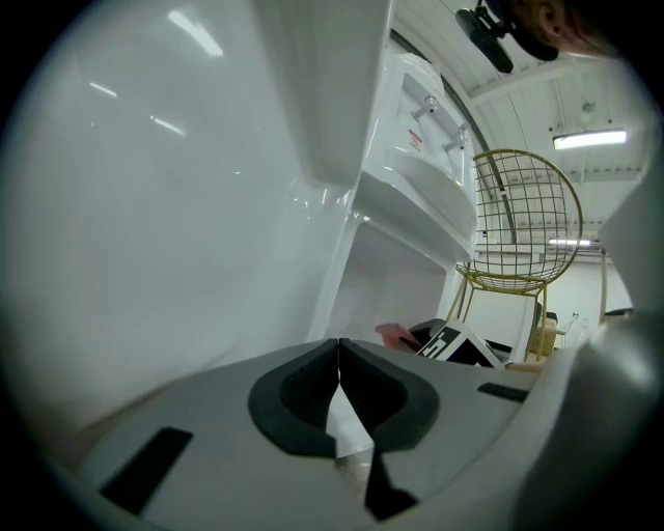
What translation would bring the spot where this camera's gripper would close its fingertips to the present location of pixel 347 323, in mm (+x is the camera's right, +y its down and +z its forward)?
(24, 93, 264)

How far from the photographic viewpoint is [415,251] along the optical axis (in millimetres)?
239

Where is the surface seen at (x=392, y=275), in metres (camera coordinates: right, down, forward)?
(0.159, 0.031, 0.409)

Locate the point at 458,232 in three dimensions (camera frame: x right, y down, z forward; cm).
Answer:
(20.0, -5.1, 21.2)

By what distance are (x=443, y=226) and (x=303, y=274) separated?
201mm

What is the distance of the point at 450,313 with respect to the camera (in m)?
0.398

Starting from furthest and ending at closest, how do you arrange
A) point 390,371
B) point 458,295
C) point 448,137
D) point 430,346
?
1. point 458,295
2. point 448,137
3. point 430,346
4. point 390,371

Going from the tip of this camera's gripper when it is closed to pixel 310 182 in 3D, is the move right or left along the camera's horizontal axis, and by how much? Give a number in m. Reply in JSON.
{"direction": "left", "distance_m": 0.026}

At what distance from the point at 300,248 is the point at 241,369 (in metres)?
0.088

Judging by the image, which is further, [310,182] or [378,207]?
[378,207]

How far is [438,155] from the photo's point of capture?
0.255 metres

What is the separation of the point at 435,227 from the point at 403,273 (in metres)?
0.201

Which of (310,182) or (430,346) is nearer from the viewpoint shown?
(310,182)

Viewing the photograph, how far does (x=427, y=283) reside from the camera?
0.308 m

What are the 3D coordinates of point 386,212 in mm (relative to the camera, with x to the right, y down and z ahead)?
(69, -69, 196)

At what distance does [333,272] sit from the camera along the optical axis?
0.561ft

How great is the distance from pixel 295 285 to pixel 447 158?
42.1 centimetres

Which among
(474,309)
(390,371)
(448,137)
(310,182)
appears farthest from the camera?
(474,309)

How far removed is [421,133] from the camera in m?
0.234

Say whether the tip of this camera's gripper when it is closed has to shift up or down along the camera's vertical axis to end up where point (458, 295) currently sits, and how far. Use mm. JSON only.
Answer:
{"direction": "down", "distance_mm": 45}

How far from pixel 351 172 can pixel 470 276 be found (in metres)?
0.536

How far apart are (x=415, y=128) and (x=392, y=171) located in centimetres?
20.0

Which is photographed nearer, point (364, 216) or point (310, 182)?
point (310, 182)

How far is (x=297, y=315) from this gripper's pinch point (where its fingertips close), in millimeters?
40

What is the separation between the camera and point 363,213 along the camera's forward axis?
0.620 ft

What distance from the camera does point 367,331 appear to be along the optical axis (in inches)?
15.56

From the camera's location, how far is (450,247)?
0.232m
